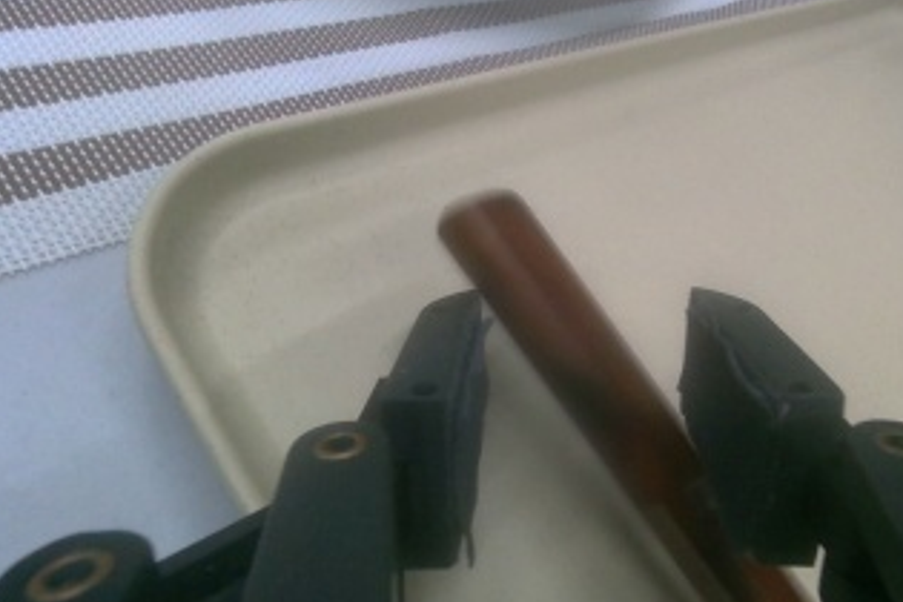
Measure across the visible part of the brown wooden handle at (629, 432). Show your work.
Physical size ≈ 1.3 cm
Edge pixels: (599, 454), (666, 406)
Size in pixels = √((666 − 599)² + (454 − 406)²) = 82 px
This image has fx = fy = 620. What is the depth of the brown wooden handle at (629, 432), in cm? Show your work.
Distance from the camera = focal length × physical size / size in pixels = 620 × 1.3 / 82 = 9.8 cm
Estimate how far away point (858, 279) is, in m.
0.181
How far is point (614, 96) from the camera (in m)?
0.187
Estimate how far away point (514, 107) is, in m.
0.165
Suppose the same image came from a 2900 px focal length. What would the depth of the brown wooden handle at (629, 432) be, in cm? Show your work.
Distance from the camera = focal length × physical size / size in pixels = 2900 × 1.3 / 82 = 46.0 cm
